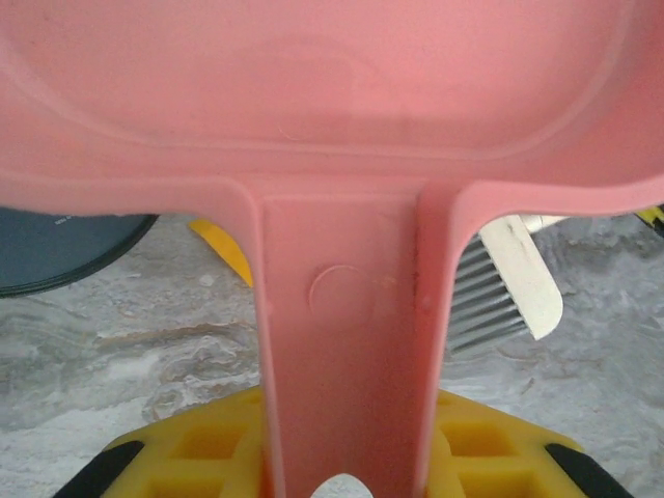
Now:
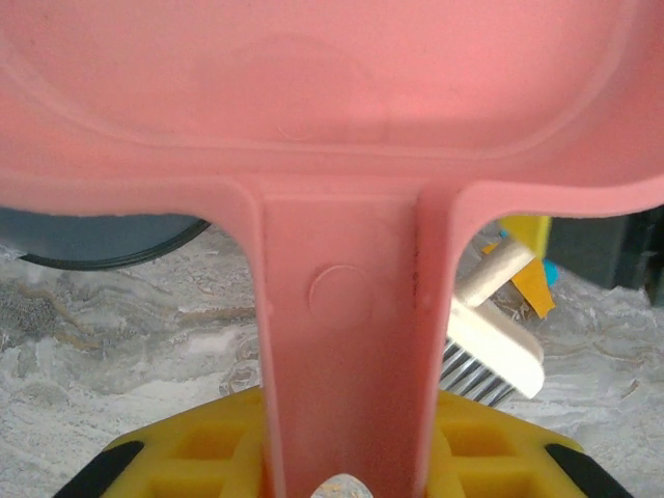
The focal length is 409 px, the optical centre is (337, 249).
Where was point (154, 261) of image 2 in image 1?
[70, 286]
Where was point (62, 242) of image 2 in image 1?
out of view
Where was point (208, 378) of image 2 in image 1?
[129, 403]
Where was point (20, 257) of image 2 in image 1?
out of view
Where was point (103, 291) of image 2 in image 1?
[10, 319]
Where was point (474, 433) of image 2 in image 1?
moved
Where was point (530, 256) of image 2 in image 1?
hidden
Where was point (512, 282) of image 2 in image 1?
hidden
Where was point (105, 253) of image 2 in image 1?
[13, 279]
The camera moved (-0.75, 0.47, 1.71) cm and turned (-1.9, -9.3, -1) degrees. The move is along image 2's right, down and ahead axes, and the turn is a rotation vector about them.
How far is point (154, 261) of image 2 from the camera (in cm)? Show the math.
Match in image 1: (70, 286)
Lens distortion: small
Corrected for the turn = (70, 286) rotated by (1.9, 9.3, 1) degrees = (156, 266)
Disparity in y = 266 − 261 = 5 px, too small to triangulate
Estimated depth ≈ 30.8 cm
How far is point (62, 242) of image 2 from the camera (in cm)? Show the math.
Match in image 1: out of view, so can't triangulate
Estimated depth ≈ 28.2 cm
